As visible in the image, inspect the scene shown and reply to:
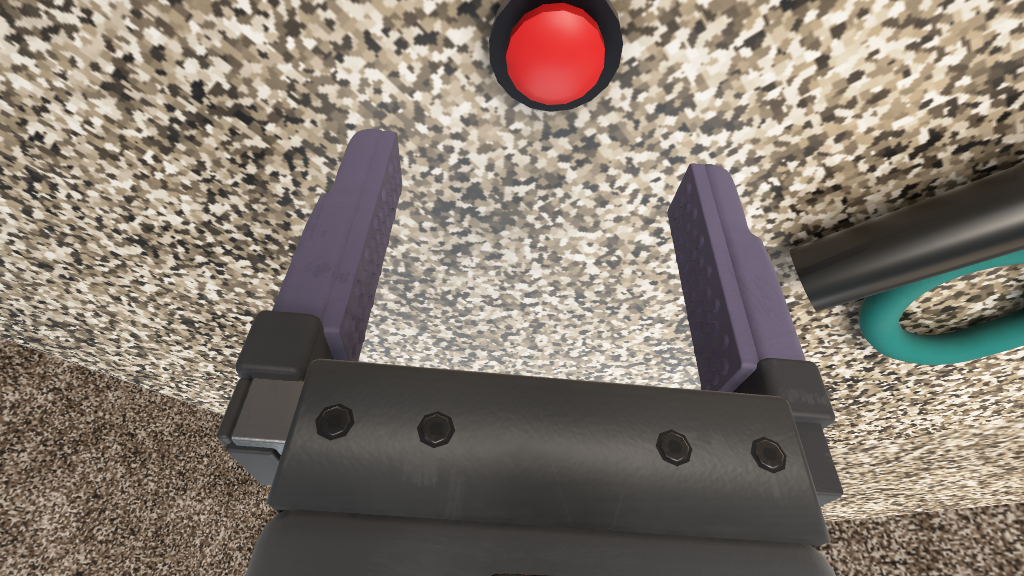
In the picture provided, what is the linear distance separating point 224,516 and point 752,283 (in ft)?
5.973

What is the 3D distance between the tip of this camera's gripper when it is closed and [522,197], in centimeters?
10.8

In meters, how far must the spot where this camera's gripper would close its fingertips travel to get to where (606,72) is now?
0.069

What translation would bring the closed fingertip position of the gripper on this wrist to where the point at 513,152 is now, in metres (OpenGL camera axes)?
(-0.007, 0.028, -0.087)

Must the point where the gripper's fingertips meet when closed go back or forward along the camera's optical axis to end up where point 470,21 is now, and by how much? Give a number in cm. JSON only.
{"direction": "forward", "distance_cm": 4.4}

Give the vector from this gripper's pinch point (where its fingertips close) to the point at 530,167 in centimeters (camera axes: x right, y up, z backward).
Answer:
(0.1, 2.3, -9.3)

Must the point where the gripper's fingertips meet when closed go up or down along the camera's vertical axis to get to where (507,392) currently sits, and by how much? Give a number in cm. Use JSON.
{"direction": "down", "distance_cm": 4.3}

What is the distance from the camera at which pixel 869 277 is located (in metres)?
0.218

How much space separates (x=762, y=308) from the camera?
0.096 metres

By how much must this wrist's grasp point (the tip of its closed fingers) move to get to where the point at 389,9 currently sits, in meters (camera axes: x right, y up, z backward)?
(-0.048, 0.064, -0.043)

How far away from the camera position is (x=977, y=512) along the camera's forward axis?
1.180m

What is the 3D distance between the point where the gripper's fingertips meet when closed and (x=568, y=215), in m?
0.116

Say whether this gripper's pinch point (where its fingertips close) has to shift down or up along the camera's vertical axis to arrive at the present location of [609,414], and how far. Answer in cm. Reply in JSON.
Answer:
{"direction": "down", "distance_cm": 4.6}

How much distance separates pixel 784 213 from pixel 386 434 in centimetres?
22.6

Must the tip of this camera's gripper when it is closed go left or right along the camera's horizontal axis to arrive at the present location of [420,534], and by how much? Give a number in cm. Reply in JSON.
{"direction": "left", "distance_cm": 1.8}

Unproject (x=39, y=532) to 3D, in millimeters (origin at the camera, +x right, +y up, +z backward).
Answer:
(-1120, -580, -1212)

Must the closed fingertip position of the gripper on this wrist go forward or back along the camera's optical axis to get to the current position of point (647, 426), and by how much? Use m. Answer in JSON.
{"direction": "back", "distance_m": 0.058}

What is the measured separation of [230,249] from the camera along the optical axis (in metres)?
0.274

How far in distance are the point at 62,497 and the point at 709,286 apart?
5.627 ft

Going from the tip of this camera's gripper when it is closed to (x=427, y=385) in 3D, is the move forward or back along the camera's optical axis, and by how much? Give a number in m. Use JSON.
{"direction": "back", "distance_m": 0.057}
